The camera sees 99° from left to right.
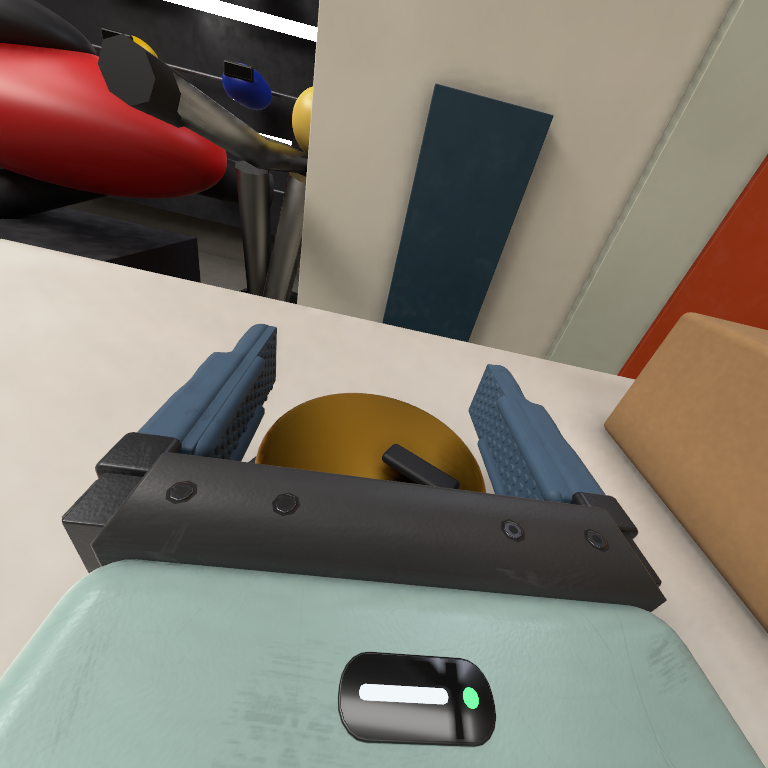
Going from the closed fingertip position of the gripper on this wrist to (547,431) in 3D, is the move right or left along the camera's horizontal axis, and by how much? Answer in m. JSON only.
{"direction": "right", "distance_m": 0.058}

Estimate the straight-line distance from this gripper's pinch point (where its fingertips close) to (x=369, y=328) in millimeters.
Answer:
258

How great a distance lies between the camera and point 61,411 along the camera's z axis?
0.645 feet

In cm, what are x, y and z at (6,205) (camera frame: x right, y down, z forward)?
(-98.0, -46.3, 85.0)

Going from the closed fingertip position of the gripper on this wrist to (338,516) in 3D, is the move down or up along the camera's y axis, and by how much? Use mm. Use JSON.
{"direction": "down", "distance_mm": 29}

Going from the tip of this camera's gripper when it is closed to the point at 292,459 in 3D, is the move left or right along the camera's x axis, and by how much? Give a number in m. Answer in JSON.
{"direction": "left", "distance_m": 0.035}

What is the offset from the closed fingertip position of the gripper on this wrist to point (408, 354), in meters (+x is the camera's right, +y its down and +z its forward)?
(0.029, -0.027, 0.211)

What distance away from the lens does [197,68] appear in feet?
7.596

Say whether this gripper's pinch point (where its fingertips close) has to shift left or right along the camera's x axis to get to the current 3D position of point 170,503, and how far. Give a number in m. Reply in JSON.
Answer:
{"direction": "left", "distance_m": 0.034}

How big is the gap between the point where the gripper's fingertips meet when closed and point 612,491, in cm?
20.9

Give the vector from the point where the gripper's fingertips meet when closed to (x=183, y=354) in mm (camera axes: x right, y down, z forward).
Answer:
(-165, -19, 120)

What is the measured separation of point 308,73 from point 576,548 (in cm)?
319.0

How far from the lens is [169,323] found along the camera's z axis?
0.311 m

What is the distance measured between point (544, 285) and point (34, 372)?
2.552 ft

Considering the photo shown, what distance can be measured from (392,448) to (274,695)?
10.2cm

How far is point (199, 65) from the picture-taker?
230.6 cm

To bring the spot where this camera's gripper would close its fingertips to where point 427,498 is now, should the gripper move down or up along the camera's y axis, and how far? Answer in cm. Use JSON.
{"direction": "down", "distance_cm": 2.9}

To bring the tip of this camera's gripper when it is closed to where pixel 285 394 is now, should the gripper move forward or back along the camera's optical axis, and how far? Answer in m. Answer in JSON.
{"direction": "forward", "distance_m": 0.103}

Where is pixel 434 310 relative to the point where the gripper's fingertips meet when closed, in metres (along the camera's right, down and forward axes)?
(0.111, -0.154, 0.558)

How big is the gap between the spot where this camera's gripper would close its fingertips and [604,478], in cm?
21.2
